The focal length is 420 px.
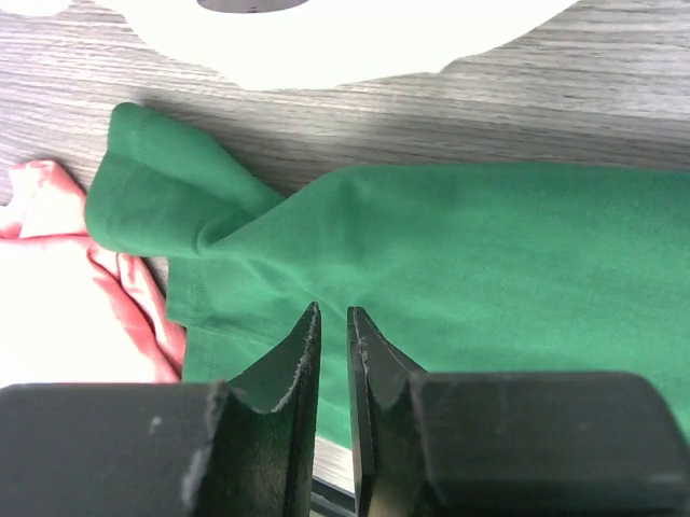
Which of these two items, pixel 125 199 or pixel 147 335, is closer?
pixel 125 199

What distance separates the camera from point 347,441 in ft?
0.907

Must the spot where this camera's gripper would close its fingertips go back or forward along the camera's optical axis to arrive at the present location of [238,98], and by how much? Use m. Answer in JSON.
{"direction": "forward", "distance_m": 0.025}

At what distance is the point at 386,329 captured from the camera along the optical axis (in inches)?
7.14

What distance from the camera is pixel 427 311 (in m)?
0.166

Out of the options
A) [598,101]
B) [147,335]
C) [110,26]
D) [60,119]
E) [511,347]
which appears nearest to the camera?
[598,101]

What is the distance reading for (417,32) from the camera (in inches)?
4.68

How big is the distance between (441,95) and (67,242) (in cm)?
24.6

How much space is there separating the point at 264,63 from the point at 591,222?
11.4cm

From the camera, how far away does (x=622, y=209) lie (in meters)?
0.122

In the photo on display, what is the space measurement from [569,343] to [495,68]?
96 millimetres

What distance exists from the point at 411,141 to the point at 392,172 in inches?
0.53

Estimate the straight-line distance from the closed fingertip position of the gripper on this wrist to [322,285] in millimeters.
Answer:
30

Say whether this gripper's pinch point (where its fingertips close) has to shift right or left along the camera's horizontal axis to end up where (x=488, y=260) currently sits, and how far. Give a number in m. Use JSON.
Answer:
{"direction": "right", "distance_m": 0.052}

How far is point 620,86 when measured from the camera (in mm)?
116

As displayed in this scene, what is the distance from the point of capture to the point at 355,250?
16.0cm

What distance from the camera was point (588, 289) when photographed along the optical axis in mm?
135

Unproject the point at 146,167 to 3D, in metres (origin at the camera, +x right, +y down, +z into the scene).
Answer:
(-0.090, -0.042, 0.189)

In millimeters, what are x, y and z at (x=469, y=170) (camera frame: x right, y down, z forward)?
(41, -30, 139)

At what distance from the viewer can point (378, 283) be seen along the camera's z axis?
0.167 meters

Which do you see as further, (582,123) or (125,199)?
(125,199)

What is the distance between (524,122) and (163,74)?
15.0 cm

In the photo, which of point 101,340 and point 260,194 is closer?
point 260,194

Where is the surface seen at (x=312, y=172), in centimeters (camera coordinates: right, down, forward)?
(-1.4, -3.7, 18.0)

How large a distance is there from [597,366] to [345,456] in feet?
0.725

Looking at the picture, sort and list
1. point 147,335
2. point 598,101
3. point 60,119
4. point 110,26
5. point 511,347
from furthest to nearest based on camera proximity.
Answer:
1. point 147,335
2. point 60,119
3. point 110,26
4. point 511,347
5. point 598,101

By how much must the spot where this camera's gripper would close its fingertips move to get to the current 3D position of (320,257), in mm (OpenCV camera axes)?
(-6, -19, 14)
